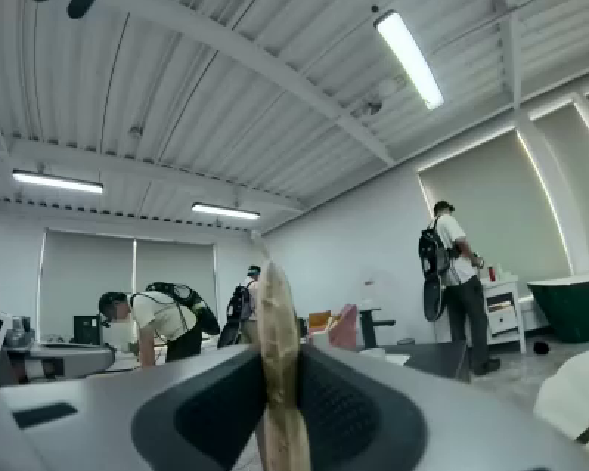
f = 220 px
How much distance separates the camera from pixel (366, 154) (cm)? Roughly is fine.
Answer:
306 cm
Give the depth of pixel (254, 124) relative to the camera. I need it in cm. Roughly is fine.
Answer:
221 cm
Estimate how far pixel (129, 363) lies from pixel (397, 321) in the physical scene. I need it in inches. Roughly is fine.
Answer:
164 in
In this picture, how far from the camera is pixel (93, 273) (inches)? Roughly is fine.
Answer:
122 in
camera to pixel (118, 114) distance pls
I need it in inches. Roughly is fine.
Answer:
64 in
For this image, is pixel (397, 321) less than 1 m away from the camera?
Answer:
No
